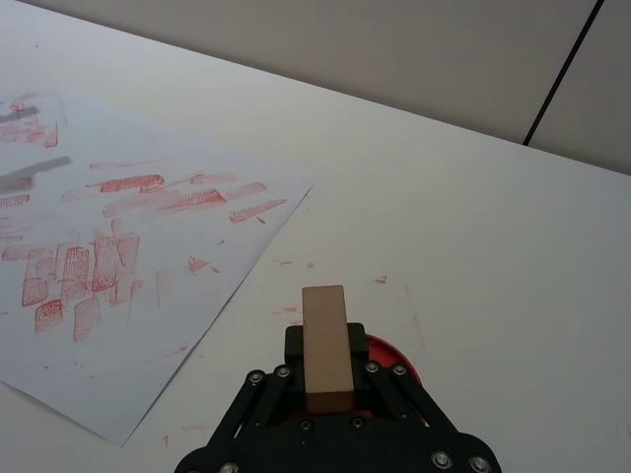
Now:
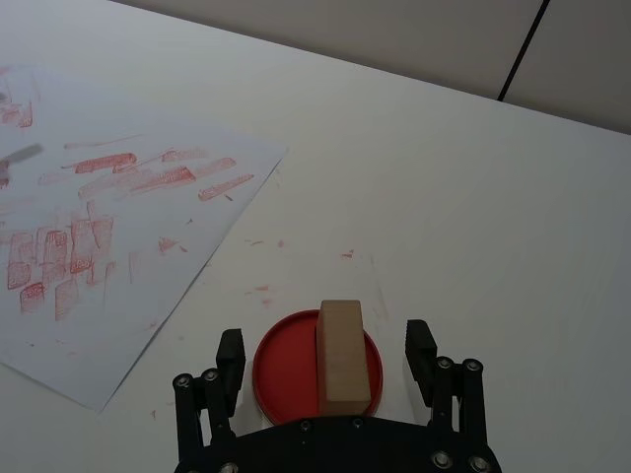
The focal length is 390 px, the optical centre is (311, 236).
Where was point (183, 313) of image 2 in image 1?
[216, 336]
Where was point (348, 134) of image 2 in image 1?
[377, 165]
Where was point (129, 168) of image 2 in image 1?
[157, 189]
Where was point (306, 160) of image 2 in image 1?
[337, 187]
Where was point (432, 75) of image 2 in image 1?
[453, 115]
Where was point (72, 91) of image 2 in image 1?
[100, 116]
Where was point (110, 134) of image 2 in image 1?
[138, 156]
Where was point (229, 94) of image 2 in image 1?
[256, 124]
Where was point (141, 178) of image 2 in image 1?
[169, 199]
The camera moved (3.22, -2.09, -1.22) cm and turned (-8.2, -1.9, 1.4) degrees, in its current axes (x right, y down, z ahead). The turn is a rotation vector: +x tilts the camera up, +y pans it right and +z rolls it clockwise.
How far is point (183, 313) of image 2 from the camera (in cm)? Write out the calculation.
In image 1: (216, 336)
Lens distortion: small
Corrected for the turn = (216, 336) rotated by (8.2, 1.9, -1.4) degrees = (234, 280)
Parallax in x = 234 - 183 = 51 px
Pixels from centre = 234 - 311 = -77 px
Depth = (focal length * move right - pixels from centre * move ahead) / parallax = (390 * 3.22 - (-77) * (-1.22)) / 51 = (1255.8 - 93.94) / 51 = 1161.86 / 51 = 22.8 cm
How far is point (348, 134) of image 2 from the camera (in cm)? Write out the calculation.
In image 1: (377, 165)
Lens distortion: small
Corrected for the turn = (377, 165) rotated by (8.2, 1.9, -1.4) degrees = (391, 103)
Parallax in x = 391 - 348 = 43 px
Pixels from centre = 391 - 311 = 80 px
Depth = (focal length * move right - pixels from centre * move ahead) / parallax = (390 * 3.22 - 80 * (-1.22)) / 43 = (1255.8 - (-97.6)) / 43 = 1353.4 / 43 = 31.5 cm
